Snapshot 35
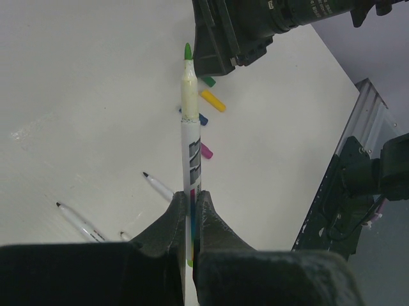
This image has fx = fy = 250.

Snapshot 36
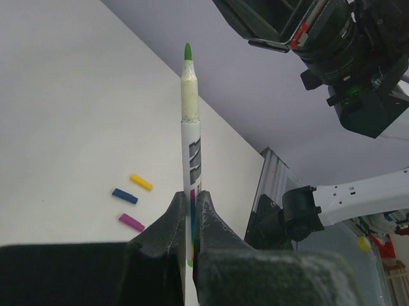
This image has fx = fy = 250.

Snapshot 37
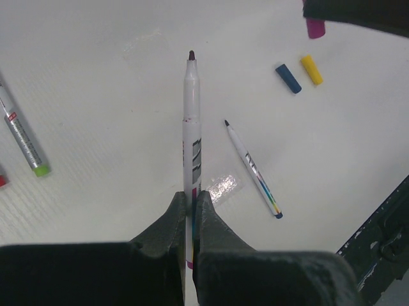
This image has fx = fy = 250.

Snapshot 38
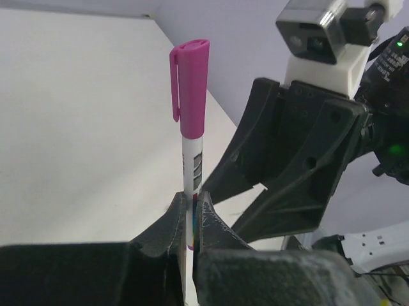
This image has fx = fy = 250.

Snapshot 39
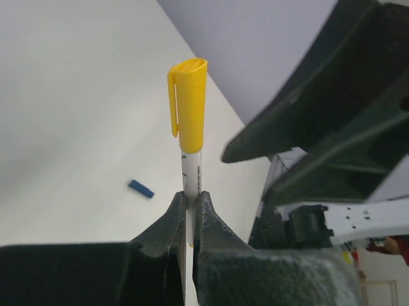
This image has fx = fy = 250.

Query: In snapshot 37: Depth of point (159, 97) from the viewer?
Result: 24.5 centimetres
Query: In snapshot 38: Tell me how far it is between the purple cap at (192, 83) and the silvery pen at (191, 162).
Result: 4.3 centimetres
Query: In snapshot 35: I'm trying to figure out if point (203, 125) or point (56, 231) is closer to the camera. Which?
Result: point (56, 231)
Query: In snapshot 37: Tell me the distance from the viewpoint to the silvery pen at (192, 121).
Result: 12.5 centimetres
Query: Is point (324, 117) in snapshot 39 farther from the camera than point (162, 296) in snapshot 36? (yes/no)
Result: yes
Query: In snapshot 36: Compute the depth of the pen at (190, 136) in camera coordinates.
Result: 12.5 centimetres
